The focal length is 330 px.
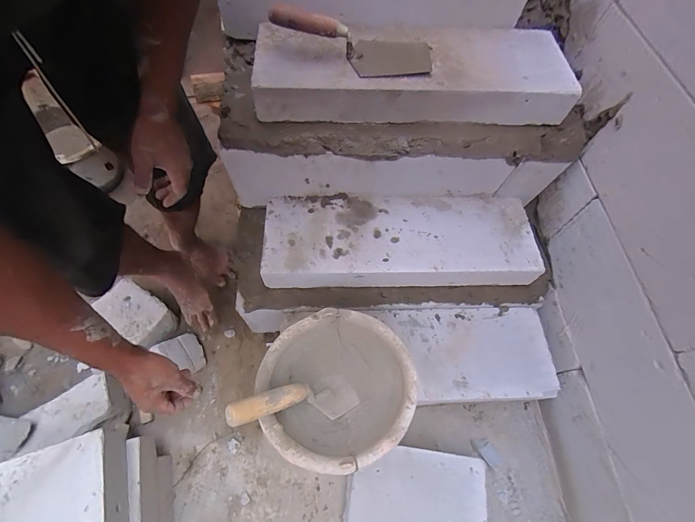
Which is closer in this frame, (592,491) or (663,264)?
(663,264)

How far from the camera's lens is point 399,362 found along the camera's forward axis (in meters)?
0.574

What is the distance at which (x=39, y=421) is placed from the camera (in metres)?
0.717

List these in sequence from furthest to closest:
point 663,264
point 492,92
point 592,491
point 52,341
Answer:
1. point 592,491
2. point 492,92
3. point 663,264
4. point 52,341

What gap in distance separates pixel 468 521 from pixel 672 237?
657 mm

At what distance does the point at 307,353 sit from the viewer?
0.633m

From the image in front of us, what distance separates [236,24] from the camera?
71.5 cm

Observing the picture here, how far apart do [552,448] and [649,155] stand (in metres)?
0.682

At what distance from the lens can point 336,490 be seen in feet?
2.522

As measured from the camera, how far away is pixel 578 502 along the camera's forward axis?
72.3 centimetres

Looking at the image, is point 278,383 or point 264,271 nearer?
point 278,383

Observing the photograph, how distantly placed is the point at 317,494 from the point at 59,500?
0.487 m

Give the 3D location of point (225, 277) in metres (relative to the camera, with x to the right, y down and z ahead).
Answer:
(-0.377, 0.051, 1.017)

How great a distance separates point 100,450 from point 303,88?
2.446 feet

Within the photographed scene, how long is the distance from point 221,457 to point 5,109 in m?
0.771

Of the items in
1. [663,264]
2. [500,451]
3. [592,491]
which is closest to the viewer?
[663,264]

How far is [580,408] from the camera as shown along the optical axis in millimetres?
711

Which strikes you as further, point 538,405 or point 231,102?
point 538,405

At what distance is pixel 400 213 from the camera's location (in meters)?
0.781

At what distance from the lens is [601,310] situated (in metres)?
0.663

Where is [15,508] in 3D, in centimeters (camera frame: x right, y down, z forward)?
(-55.9, 41.6, 55.5)

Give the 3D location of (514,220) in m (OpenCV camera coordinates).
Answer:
(0.396, -0.097, 0.782)

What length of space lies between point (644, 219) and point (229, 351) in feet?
3.142
